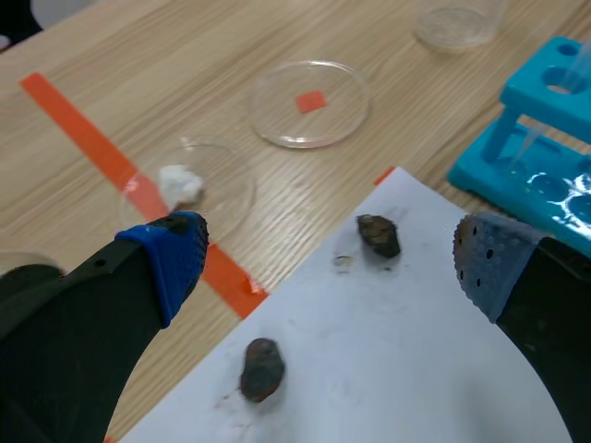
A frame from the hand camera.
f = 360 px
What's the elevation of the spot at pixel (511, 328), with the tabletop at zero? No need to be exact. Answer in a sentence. Its height is 4 inches.
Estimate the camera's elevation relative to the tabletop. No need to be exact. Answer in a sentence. The camera is at 7 inches.
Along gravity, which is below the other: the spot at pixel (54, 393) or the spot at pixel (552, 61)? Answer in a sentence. The spot at pixel (552, 61) is lower.
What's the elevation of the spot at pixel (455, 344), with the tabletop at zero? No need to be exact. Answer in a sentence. Its height is 0 inches.
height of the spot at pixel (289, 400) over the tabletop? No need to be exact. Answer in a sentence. It's 0 inches up.
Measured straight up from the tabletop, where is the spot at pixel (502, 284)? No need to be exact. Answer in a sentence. It's 4 inches up.
